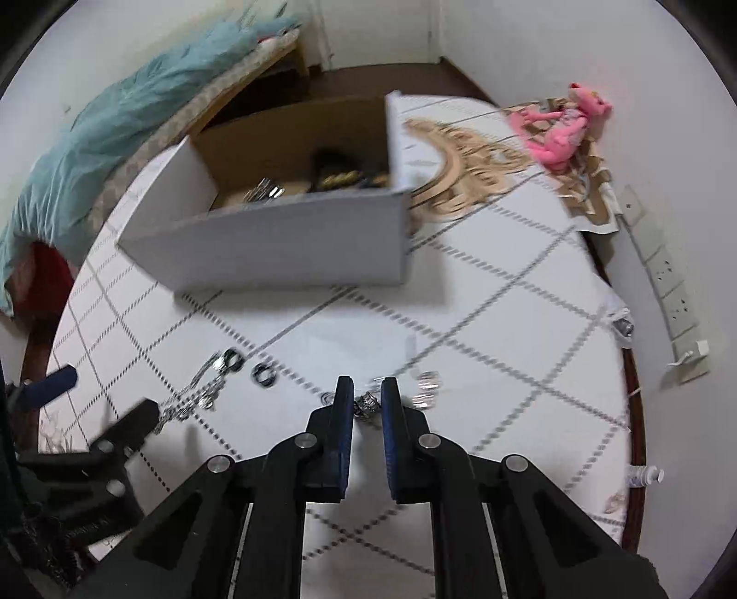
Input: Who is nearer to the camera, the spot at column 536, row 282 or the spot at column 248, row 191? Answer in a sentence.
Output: In this photo, of the spot at column 536, row 282 and the spot at column 248, row 191, the one closer to the camera is the spot at column 536, row 282.
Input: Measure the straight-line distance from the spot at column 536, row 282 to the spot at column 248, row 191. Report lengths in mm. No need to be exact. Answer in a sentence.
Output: From the spot at column 536, row 282 to the spot at column 248, row 191 it is 244 mm.
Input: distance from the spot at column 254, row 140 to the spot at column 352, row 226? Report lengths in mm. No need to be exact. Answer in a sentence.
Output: Measured in 3D, the distance from the spot at column 254, row 140 to the spot at column 352, row 226 is 146 mm.
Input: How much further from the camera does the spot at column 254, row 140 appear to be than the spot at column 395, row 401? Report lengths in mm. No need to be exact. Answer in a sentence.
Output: The depth gap between the spot at column 395, row 401 and the farther spot at column 254, row 140 is 89 mm.
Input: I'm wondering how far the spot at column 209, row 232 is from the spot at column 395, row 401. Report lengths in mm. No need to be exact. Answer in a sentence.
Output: The 3D distance between the spot at column 395, row 401 and the spot at column 209, row 232 comes to 118 mm.
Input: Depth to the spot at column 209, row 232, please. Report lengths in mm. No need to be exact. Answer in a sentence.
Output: The camera is separated from the spot at column 209, row 232 by 123 mm.
